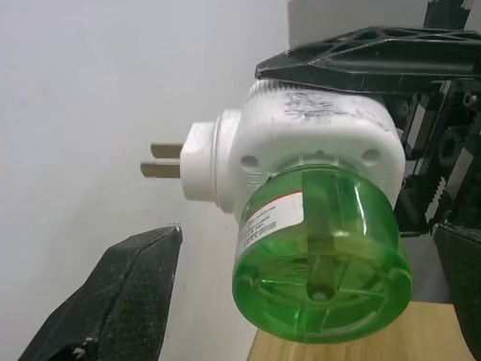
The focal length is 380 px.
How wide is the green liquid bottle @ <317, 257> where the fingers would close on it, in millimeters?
~37 millimeters.
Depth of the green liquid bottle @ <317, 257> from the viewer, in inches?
~3.2 inches.
